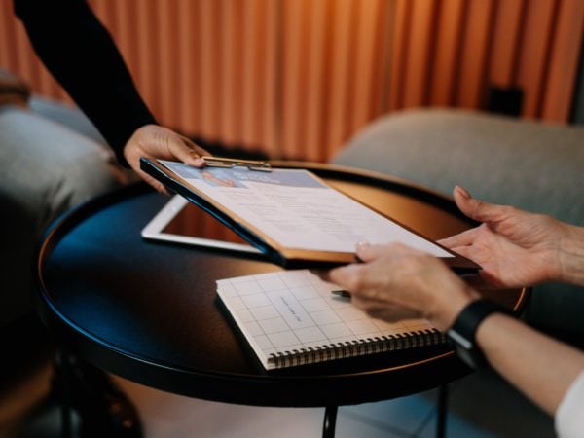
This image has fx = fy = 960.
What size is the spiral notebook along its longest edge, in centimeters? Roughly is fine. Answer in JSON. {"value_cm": 23}
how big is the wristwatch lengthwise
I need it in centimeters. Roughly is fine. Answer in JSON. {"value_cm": 6}
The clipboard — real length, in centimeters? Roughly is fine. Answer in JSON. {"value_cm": 34}
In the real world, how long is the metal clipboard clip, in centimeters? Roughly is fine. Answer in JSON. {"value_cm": 8}
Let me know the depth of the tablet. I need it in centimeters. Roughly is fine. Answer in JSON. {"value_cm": 124}
